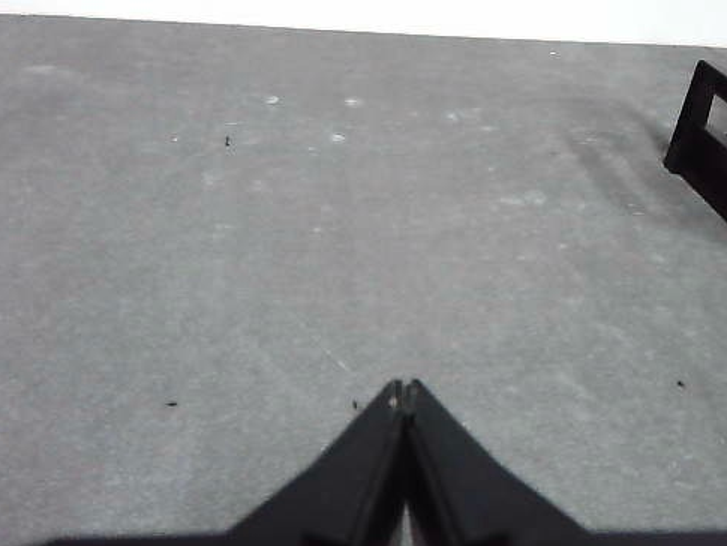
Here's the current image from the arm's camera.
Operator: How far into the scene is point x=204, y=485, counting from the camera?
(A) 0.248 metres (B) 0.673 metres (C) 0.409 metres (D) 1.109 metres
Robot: A
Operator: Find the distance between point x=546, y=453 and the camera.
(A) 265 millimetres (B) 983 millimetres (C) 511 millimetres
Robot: A
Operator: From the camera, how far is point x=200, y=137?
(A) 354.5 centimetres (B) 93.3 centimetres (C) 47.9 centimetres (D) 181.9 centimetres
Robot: C
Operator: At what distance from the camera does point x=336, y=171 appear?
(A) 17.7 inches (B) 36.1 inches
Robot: A
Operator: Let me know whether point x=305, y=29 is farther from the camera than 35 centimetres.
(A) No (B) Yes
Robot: B
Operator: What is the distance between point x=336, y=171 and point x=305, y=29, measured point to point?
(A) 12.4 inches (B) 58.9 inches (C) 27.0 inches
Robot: A
